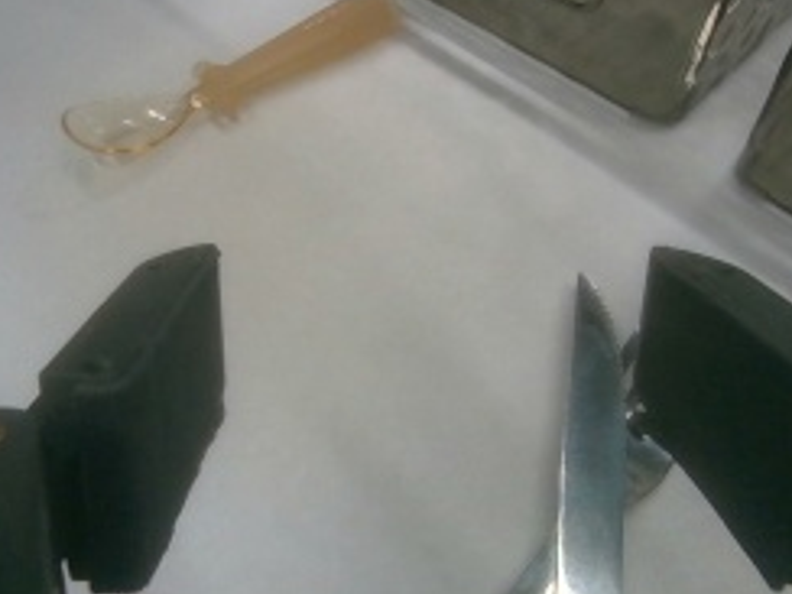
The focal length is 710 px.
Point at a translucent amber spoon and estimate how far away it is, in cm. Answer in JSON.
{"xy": [124, 124], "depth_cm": 25.8}
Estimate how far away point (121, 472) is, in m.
0.068
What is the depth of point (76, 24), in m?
0.295
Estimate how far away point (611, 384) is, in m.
0.179
